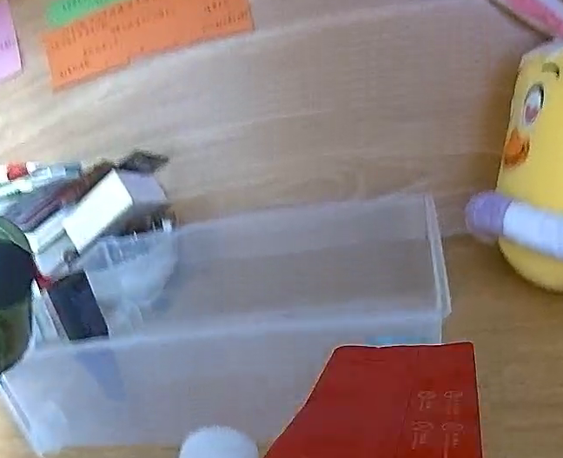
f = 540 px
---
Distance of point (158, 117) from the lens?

49.0 cm

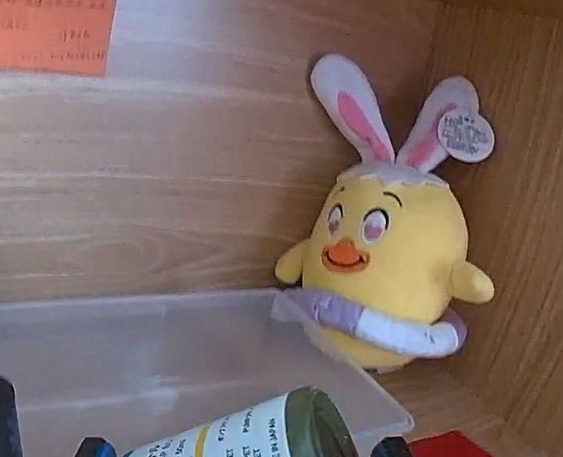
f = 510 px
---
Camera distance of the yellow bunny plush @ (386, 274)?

38.4 cm

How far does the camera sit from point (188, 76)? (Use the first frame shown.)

47.0 cm

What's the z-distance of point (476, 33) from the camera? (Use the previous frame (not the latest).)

40.3 cm

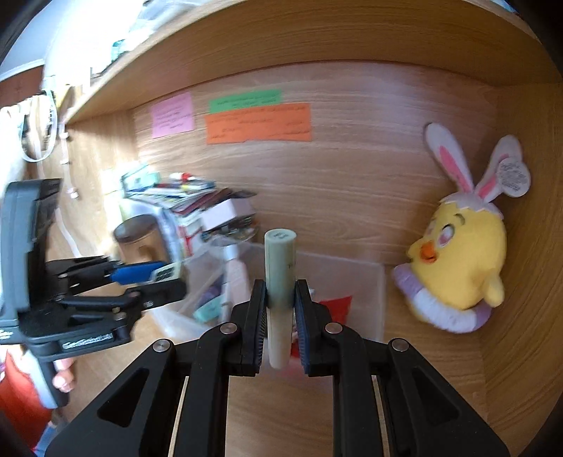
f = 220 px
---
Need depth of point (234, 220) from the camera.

37.7 cm

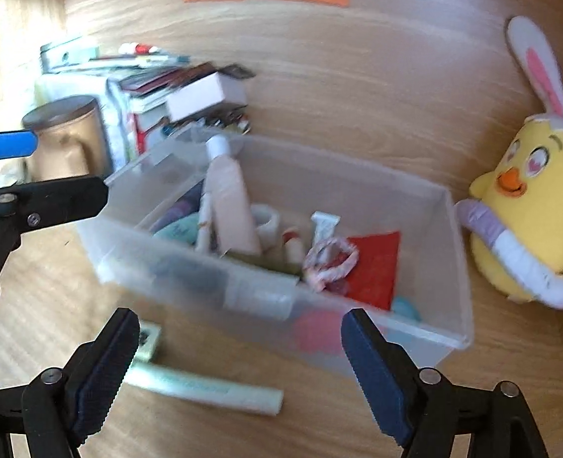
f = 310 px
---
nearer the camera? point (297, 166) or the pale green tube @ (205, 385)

the pale green tube @ (205, 385)

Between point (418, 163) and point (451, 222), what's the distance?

16.1 cm

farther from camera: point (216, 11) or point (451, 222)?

point (216, 11)

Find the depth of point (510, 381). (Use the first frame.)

26.5 cm

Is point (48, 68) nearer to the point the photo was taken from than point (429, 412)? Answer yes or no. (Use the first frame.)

no

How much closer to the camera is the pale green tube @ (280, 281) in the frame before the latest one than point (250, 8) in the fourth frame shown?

19.0 cm

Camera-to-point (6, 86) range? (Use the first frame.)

50.6 cm

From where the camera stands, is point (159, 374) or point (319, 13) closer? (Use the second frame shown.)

point (159, 374)

